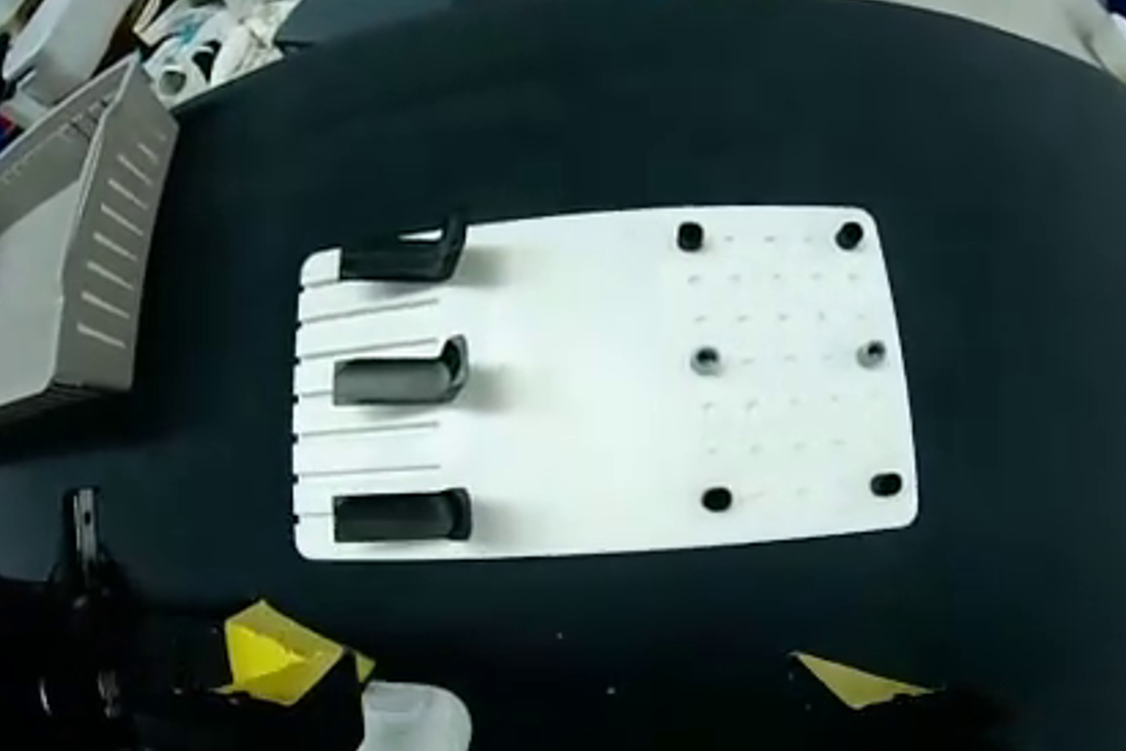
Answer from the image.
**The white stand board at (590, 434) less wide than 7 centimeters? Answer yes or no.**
No.

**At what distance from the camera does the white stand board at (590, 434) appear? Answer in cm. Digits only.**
25.2

